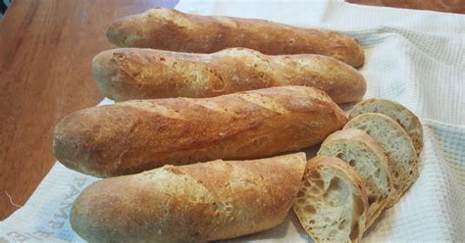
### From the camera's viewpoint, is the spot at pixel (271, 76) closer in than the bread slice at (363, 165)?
no

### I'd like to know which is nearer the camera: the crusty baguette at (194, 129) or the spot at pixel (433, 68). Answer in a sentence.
Between the crusty baguette at (194, 129) and the spot at pixel (433, 68), the one that comes first in depth is the crusty baguette at (194, 129).

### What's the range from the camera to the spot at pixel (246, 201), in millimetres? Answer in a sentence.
The spot at pixel (246, 201) sits 777 mm from the camera.

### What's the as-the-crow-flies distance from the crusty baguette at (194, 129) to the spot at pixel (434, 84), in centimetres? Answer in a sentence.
The straight-line distance between the crusty baguette at (194, 129) and the spot at pixel (434, 84) is 38.2 cm.

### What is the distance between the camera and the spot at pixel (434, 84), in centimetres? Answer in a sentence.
The spot at pixel (434, 84) sits 102.3 cm from the camera.

